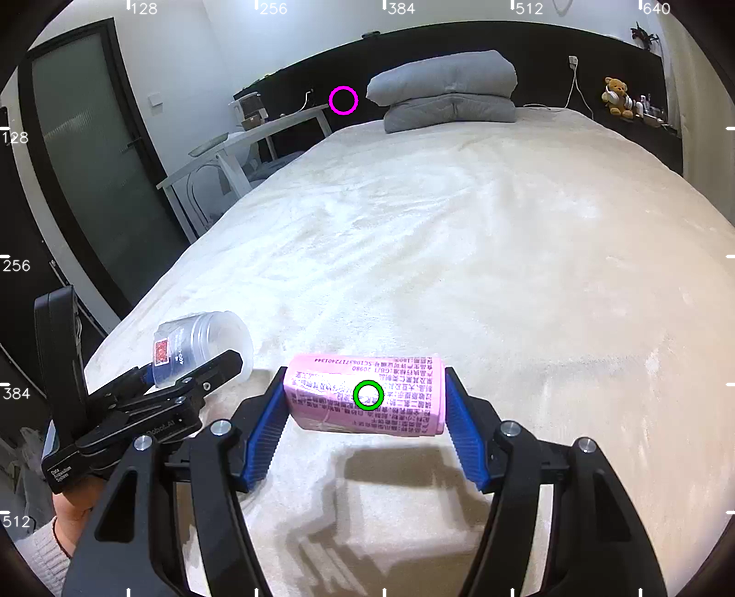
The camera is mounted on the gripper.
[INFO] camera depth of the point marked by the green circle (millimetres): 98
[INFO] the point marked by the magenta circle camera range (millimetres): 1451
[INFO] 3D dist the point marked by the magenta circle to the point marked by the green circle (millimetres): 1901
